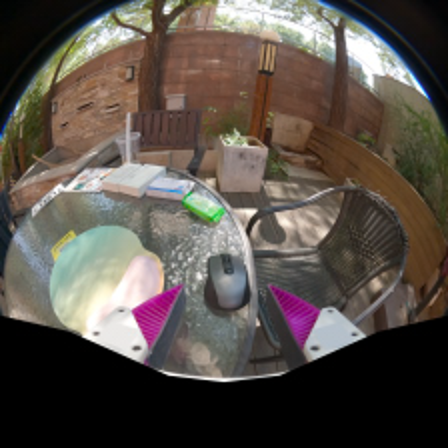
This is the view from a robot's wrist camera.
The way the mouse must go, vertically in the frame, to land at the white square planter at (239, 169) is up.
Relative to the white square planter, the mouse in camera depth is closer.
